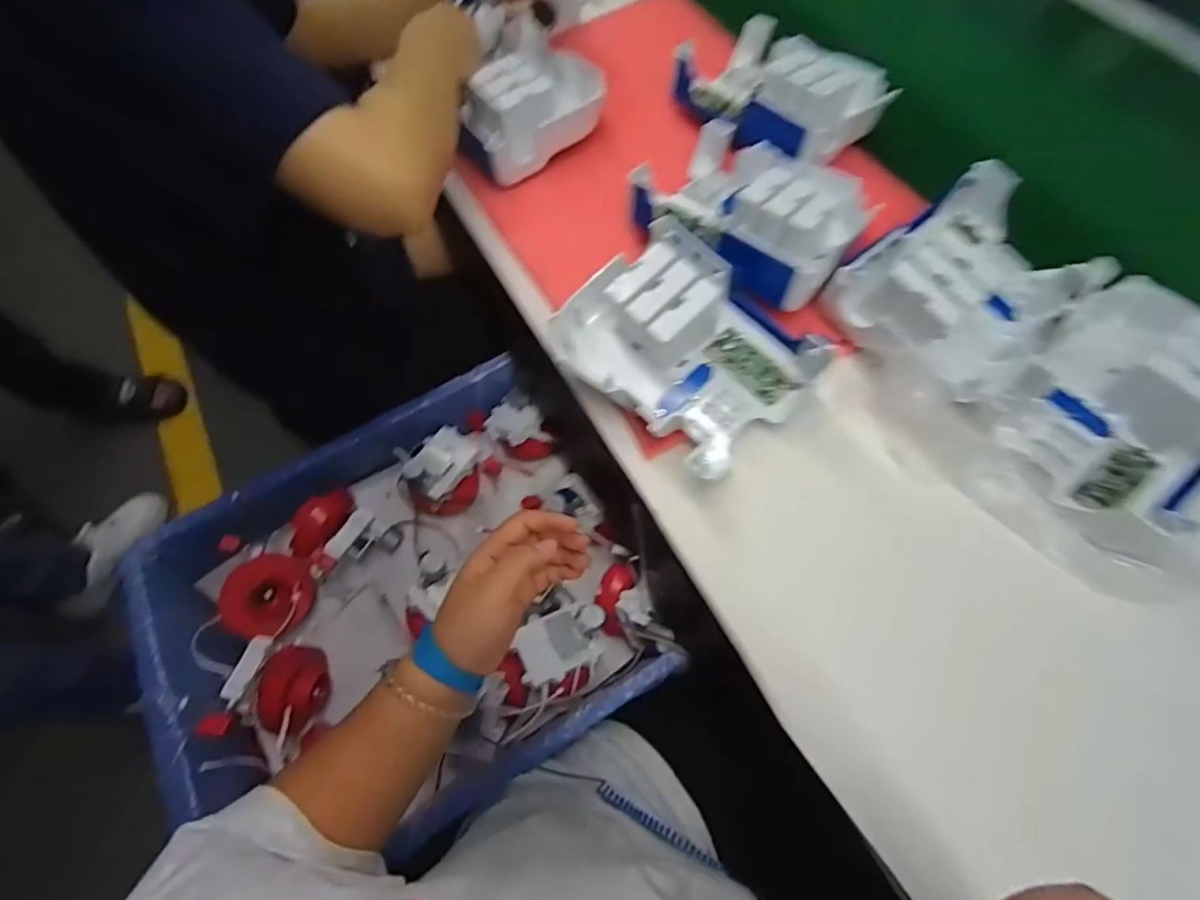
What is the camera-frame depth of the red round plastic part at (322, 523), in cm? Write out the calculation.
Edges: (347, 490), (291, 548)
Actual size across the line of sight ≈ 9.2 cm
Apparent size = √((347 - 291)² + (548 - 490)²) = 81 px
Focal length ≈ 540 px
Distance from the camera = focal length × actual size / apparent size = 540 × 9.2 / 81 = 61.3 cm
